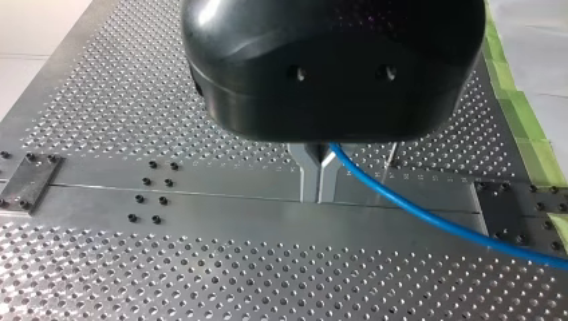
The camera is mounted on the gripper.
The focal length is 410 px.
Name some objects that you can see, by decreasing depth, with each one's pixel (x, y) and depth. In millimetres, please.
1. green tape: [537, 155], 604 mm
2. black screw: [520, 240], 503 mm

